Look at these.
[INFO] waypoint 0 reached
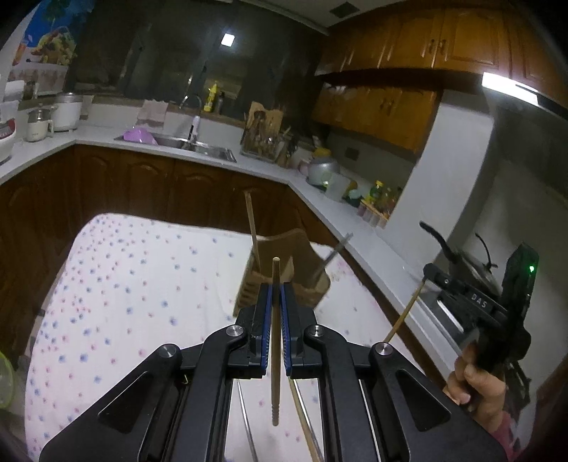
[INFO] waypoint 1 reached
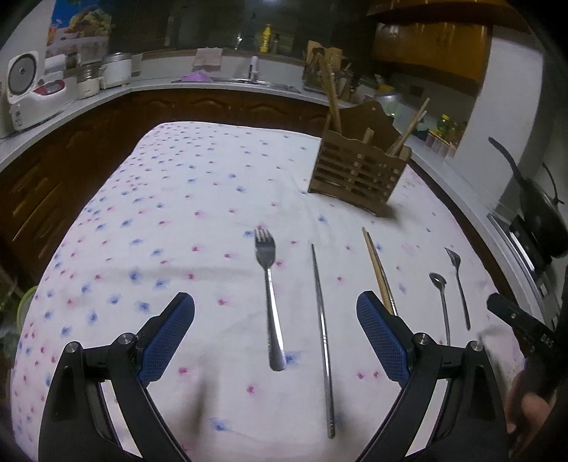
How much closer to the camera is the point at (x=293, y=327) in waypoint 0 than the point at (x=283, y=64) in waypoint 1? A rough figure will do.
1257 millimetres
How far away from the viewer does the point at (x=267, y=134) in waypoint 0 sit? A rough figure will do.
1541 millimetres
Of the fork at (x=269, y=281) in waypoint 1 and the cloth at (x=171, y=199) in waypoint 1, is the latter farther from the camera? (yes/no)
Yes
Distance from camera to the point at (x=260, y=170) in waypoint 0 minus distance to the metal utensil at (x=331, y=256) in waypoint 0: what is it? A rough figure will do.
950 millimetres
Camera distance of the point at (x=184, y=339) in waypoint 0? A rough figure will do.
312 millimetres
